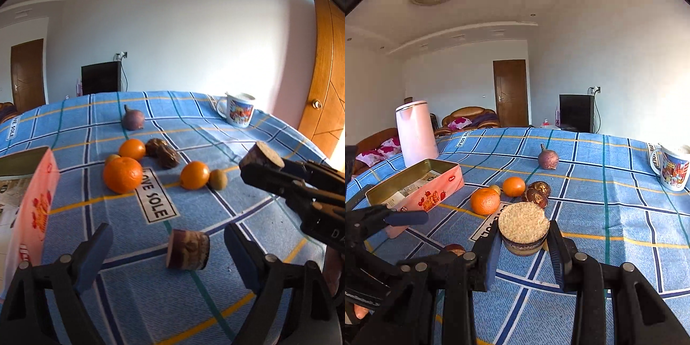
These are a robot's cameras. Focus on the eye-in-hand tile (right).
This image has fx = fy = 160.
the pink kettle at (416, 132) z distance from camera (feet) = 1.5
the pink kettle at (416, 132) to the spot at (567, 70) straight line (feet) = 7.5
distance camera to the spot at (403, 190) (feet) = 1.1
